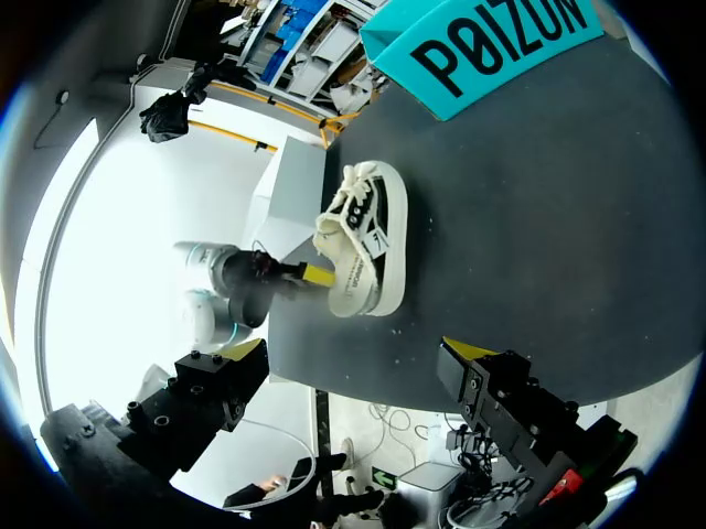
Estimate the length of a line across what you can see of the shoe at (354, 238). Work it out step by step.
Physical size: about 13.7 cm
Opposite edges: (313, 237), (405, 240)
Size in the image = sqrt((405 - 313)^2 + (240 - 237)^2) = 92 px
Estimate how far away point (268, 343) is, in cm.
77.3
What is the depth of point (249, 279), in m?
0.312
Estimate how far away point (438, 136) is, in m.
0.316
